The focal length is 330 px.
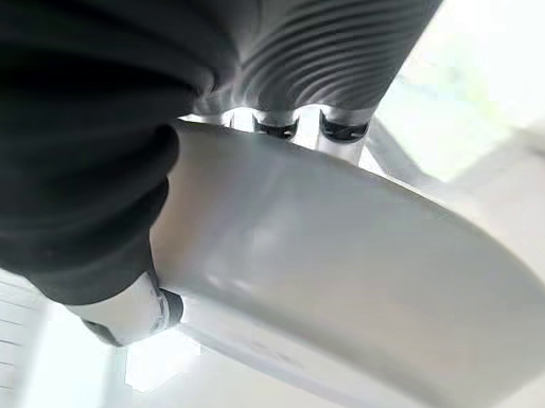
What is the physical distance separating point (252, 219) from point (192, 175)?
0.076 ft

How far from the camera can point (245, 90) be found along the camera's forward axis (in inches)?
3.95

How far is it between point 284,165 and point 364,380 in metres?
0.075

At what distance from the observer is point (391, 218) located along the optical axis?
0.100 m

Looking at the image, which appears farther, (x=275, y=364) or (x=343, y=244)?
(x=275, y=364)

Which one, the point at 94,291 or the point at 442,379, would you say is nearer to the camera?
the point at 94,291

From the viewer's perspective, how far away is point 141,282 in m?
0.085

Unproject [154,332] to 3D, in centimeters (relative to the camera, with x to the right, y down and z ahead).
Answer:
(-4.0, 4.3, 10.5)

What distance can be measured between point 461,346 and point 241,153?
0.089 meters

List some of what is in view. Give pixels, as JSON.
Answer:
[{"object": "dish", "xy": [357, 294]}]

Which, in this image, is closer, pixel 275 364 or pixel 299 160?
pixel 299 160

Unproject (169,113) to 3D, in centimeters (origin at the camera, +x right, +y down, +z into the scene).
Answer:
(-1.9, -1.7, 6.2)

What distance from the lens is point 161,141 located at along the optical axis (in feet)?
0.217

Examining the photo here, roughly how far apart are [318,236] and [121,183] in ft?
0.196

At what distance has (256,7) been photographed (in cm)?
6.3

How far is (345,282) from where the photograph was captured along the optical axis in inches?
4.03

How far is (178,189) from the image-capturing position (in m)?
0.100

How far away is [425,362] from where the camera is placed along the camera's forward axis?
10.5cm
